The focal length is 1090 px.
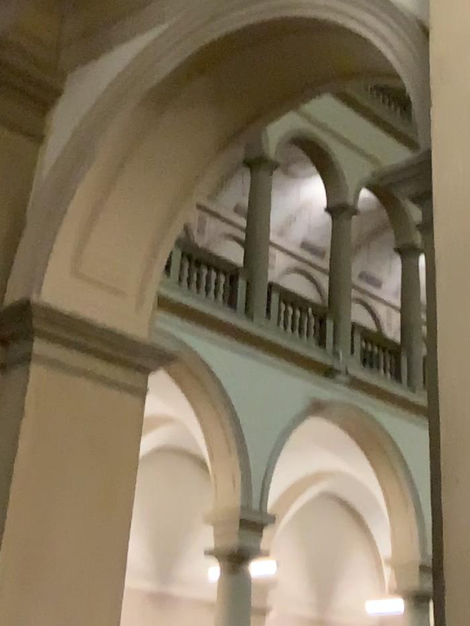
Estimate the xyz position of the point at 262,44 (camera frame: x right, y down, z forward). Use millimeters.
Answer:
(99, -1008, 4006)

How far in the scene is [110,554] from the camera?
416 centimetres

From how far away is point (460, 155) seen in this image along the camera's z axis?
2.65 m

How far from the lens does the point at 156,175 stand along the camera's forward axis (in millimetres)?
4392

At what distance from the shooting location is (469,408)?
2407 mm

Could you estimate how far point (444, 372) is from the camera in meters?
2.48

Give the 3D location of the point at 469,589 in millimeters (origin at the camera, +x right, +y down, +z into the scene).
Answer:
(483, 565, 2270)

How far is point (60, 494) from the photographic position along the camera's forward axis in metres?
4.07

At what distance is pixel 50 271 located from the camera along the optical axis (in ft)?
13.8

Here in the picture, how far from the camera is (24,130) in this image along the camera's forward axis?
4.43m

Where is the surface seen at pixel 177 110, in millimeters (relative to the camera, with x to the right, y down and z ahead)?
(-235, -806, 4294)

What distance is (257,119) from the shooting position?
14.3 ft
